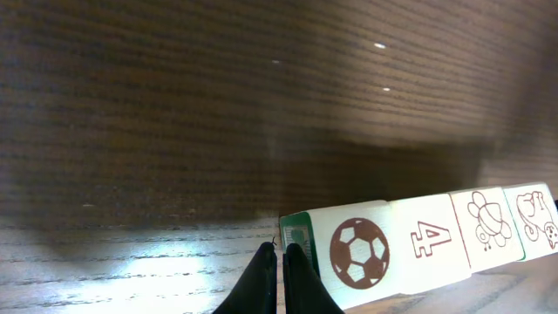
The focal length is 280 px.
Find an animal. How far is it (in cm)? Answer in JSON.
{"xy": [493, 228], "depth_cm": 11.0}
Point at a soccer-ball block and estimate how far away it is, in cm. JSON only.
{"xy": [359, 249], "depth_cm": 8.7}
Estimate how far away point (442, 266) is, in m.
0.097
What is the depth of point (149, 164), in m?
0.089
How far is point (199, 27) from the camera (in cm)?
8.5
